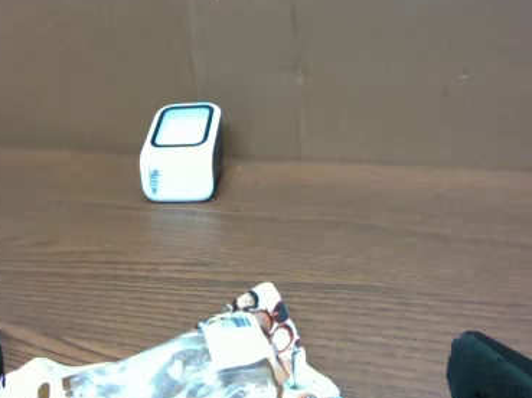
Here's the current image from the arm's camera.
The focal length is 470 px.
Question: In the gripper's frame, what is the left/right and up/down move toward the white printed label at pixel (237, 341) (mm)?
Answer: 5 mm to the right, 153 mm down

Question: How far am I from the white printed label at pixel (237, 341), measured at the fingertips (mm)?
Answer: 226 mm

